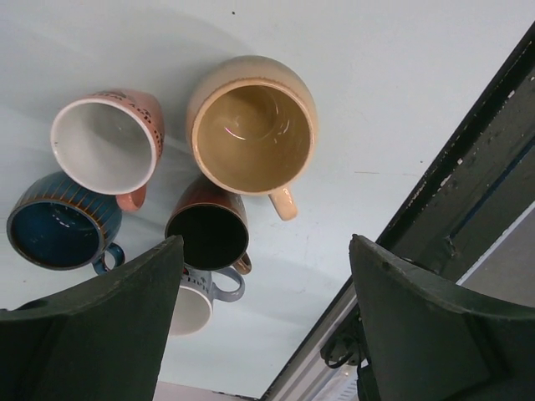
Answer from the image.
(1) State which side of the image the dark blue mug at (63, 225) should be moved toward to align with the gripper.
Solution: Right
(2) left or right: which way does the dark blue mug at (63, 225) go to reach the white mug at (197, 292)?
Solution: Right
(3) Compared with the cream mug at (252, 117), which side is the dark blue mug at (63, 225) on in the image, left or right?
Solution: Left
(4) Will the fingertips stop short of the white mug at (197, 292) if the gripper is pushed forward 9 cm? (Y/N)
Solution: N
(5) Picture-wise, does getting the white mug at (197, 292) to the dark blue mug at (63, 225) require moving it down or up?
Solution: Up
